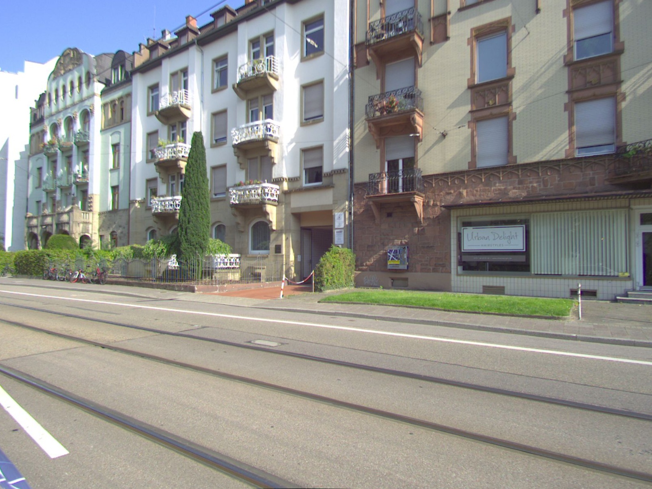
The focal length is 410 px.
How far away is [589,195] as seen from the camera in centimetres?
1421

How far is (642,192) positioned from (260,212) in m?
17.0

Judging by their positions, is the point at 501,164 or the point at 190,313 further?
the point at 501,164

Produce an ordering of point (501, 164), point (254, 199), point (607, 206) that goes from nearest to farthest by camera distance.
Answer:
point (607, 206) < point (501, 164) < point (254, 199)

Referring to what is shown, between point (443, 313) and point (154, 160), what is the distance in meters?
25.4

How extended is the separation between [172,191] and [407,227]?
18.3 meters

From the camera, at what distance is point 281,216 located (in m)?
22.4

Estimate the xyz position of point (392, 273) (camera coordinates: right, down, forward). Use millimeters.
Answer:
(3060, 1308, 19028)

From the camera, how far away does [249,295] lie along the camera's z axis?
1705 centimetres

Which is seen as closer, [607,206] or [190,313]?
[190,313]

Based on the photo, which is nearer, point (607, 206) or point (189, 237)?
point (607, 206)

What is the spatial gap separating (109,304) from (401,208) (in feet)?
41.6

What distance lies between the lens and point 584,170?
15111 millimetres

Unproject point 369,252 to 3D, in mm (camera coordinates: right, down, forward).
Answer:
(2094, 349, 19693)

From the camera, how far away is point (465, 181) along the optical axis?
17378 millimetres

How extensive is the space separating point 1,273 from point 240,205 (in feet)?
37.2

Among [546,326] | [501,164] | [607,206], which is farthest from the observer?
[501,164]

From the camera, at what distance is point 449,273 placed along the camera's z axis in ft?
57.7

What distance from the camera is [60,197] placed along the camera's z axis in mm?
37007

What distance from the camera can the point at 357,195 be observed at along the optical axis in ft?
66.2

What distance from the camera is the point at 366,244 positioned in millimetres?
19764

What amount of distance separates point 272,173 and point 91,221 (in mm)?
19983

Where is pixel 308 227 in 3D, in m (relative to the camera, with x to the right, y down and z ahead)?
(-0.98, -0.89, 22.53)
